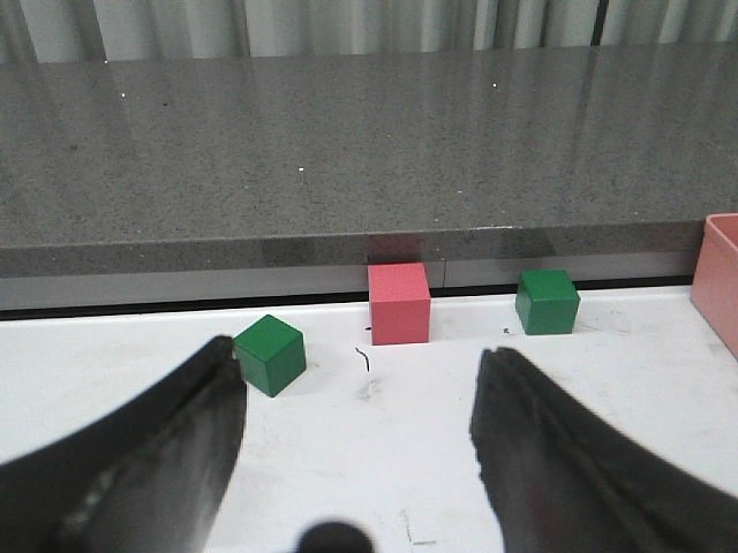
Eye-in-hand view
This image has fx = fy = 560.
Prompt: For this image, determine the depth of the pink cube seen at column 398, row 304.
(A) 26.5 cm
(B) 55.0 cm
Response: (B) 55.0 cm

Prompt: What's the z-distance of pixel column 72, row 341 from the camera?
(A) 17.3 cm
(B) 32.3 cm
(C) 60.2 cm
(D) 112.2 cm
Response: (C) 60.2 cm

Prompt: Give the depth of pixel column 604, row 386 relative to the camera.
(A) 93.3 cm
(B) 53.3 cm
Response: (B) 53.3 cm

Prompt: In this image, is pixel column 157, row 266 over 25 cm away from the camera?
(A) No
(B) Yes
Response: (B) Yes

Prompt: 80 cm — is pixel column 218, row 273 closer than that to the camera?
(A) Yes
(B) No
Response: (A) Yes

